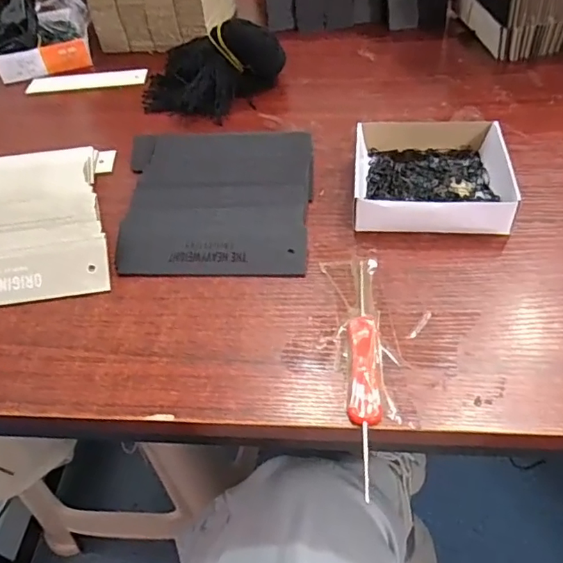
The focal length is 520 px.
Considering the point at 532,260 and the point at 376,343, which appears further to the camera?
the point at 532,260

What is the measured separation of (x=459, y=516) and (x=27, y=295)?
2.766ft

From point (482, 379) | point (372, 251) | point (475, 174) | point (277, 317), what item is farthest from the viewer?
point (475, 174)

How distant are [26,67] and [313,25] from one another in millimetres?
333

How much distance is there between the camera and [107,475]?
37.90 inches

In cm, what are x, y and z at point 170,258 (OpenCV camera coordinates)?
(-7.5, -1.6, 35.0)

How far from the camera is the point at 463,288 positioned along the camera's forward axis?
316mm

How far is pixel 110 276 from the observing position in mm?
344

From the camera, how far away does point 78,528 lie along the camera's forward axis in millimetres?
868

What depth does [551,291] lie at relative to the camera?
1.007ft

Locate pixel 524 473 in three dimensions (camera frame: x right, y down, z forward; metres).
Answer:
(0.449, 0.355, 0.956)

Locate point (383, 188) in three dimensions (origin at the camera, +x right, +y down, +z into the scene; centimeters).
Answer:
(7.4, -6.8, 37.5)

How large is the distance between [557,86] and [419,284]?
11.45 inches

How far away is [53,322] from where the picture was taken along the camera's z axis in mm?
326

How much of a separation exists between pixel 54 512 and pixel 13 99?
2.172ft

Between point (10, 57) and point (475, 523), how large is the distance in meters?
0.978

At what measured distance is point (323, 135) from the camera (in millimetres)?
448

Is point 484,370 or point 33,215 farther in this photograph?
point 33,215

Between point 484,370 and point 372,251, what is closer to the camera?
point 484,370

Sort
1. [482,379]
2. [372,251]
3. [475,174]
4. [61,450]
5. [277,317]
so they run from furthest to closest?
1. [61,450]
2. [475,174]
3. [372,251]
4. [277,317]
5. [482,379]

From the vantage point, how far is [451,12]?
1.936ft

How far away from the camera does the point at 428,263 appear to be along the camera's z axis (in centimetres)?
33.4

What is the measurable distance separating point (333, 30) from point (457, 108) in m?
0.228
